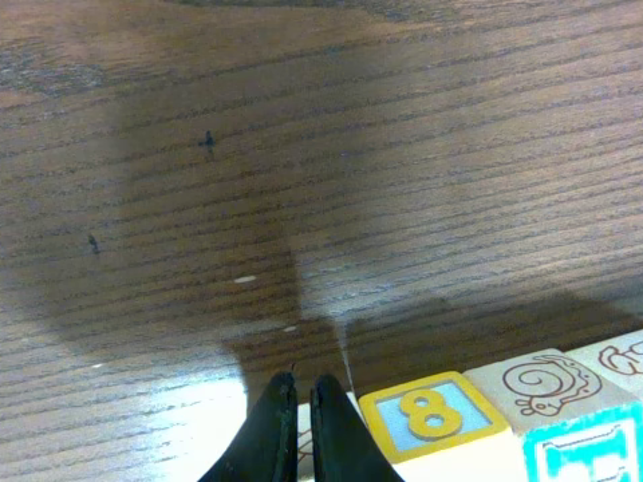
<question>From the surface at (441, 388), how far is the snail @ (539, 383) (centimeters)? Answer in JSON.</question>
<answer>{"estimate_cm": 2.4}</answer>
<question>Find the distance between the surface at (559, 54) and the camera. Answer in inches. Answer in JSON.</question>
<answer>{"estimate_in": 4.5}</answer>
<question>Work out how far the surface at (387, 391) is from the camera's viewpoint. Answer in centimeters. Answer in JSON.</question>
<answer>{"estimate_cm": 11.7}</answer>
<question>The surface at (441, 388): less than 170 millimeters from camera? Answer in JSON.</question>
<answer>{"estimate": true}</answer>
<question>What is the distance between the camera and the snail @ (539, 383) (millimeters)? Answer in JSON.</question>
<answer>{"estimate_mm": 111}</answer>
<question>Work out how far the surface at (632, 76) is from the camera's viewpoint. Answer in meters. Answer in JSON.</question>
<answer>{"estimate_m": 0.118}</answer>
